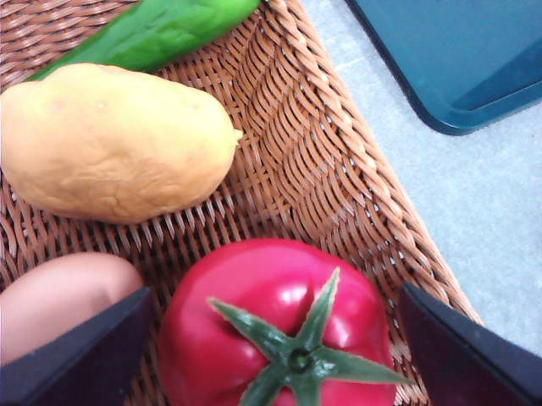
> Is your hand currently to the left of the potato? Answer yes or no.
No
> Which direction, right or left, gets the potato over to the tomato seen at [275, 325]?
right
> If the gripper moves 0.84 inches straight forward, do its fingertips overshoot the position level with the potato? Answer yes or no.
No
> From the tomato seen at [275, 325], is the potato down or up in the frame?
up
